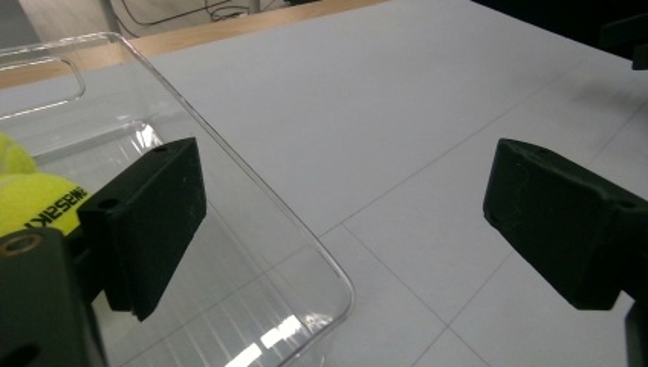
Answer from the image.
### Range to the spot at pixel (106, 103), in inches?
10.6 inches

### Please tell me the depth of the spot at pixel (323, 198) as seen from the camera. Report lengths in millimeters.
245 millimeters

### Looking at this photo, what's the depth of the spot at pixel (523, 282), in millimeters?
215 millimeters

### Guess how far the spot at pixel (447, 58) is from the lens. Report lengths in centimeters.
43.7 centimeters

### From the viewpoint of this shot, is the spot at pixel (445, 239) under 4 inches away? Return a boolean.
false

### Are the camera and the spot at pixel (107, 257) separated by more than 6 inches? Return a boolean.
false

